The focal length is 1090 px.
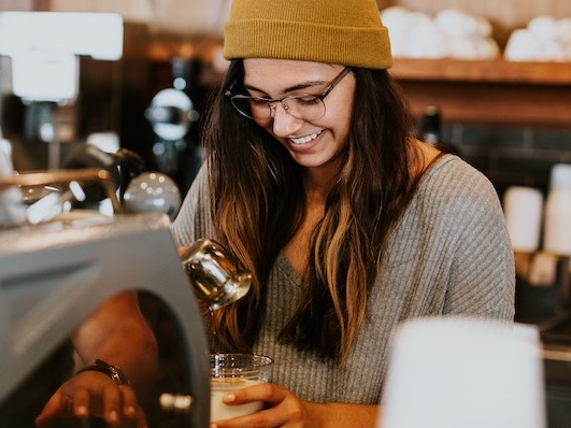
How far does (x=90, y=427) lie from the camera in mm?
1104

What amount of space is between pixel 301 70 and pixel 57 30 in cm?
222

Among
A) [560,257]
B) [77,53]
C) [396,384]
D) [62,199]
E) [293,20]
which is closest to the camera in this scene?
[396,384]

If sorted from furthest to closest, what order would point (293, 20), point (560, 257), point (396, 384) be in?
point (560, 257), point (293, 20), point (396, 384)

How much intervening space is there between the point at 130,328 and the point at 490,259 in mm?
728

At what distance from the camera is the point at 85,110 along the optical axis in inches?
145

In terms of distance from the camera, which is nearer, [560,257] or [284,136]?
[284,136]

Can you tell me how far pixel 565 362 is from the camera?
2.67 m

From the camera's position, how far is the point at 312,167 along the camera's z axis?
172 cm

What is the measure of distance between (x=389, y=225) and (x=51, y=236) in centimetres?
97

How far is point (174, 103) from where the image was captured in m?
3.51

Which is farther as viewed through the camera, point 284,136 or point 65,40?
point 65,40

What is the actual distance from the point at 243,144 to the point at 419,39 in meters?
1.64

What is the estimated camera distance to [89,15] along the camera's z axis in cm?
361

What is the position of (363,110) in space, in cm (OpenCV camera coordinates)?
(12, -16, 164)

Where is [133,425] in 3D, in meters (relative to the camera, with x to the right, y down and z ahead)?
(-0.15, 0.21, 1.06)

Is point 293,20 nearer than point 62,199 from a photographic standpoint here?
No

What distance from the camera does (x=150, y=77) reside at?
12.7ft

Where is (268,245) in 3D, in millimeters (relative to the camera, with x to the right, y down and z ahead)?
(-28, 52, 1784)

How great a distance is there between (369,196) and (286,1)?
1.05 feet

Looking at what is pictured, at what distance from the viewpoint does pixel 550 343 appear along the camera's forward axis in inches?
108

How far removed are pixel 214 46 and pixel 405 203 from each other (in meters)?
2.23

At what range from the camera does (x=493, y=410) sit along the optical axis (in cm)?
69
